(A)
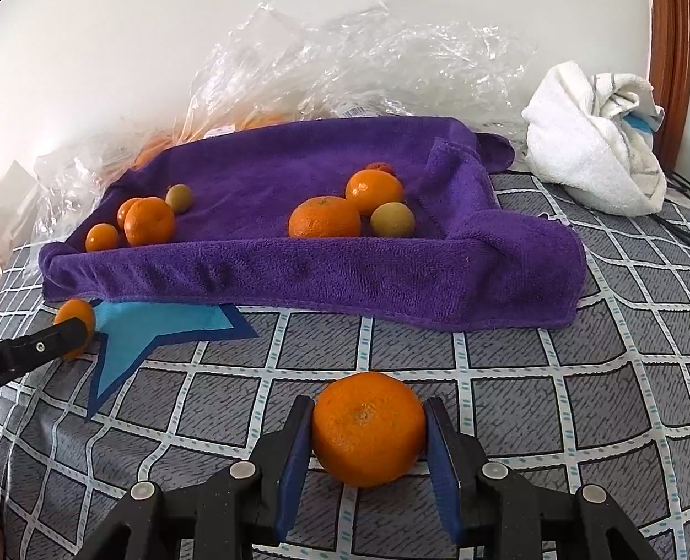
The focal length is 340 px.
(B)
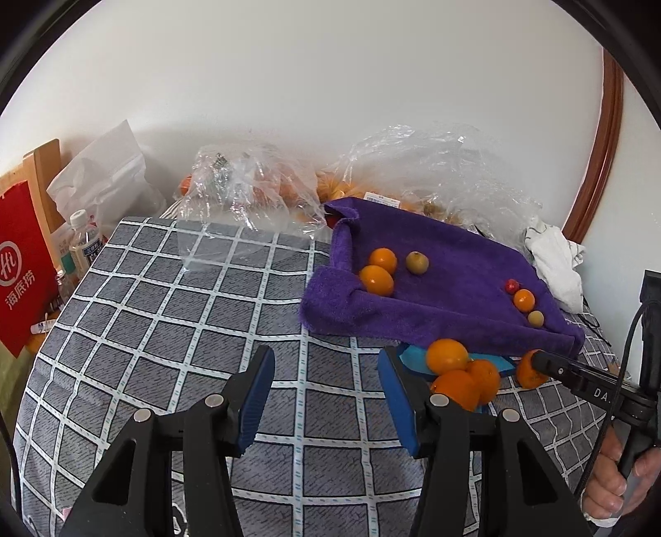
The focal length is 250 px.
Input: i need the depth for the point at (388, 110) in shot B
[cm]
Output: around 36.9 cm
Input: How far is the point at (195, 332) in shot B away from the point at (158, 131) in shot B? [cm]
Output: around 46.7 cm
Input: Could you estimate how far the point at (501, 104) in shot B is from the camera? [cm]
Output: around 32.6 cm
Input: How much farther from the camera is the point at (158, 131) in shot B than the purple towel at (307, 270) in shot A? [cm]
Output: 20.5 cm
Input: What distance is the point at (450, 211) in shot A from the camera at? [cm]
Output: around 19.8 cm
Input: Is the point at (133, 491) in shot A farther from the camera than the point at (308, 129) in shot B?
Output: no
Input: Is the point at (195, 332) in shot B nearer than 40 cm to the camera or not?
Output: yes
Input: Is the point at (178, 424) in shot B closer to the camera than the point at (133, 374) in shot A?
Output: yes
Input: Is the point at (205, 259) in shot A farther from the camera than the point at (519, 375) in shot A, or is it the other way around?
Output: the point at (205, 259) in shot A
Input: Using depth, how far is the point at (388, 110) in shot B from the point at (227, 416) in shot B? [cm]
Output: around 48.9 cm
